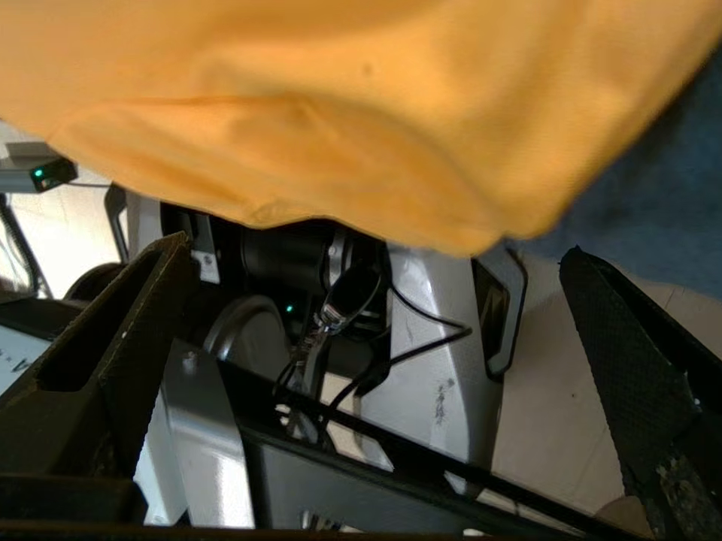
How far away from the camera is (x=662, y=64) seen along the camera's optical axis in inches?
3.50

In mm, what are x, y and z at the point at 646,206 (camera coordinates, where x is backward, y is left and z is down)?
(-119, -68, -15)

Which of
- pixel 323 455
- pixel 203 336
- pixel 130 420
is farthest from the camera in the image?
pixel 203 336

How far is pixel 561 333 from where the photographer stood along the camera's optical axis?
789 millimetres

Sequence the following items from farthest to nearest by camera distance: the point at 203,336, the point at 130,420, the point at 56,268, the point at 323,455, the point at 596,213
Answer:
the point at 56,268 > the point at 203,336 > the point at 323,455 > the point at 596,213 > the point at 130,420

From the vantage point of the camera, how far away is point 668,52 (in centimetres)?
8.7

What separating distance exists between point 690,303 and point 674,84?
0.724 meters

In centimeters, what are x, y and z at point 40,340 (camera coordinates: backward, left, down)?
(-32.5, 22.5, 4.9)

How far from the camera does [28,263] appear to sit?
122.5 cm

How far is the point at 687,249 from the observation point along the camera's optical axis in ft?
0.417

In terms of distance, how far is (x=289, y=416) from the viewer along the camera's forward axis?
0.907 ft

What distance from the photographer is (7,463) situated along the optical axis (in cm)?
6.2

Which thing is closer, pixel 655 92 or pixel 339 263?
pixel 655 92

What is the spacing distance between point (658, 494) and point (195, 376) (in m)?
0.262

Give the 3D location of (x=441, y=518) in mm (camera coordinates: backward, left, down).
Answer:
(-225, -37, 115)

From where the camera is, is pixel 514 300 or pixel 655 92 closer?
pixel 655 92

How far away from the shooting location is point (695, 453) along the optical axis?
7.7cm

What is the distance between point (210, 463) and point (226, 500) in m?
0.023

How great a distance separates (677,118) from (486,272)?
1.510ft

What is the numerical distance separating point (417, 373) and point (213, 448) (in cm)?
36.4

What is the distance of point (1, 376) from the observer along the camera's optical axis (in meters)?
0.294

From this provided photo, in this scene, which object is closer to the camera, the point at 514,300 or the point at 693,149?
the point at 693,149

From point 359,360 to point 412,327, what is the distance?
14.1 centimetres
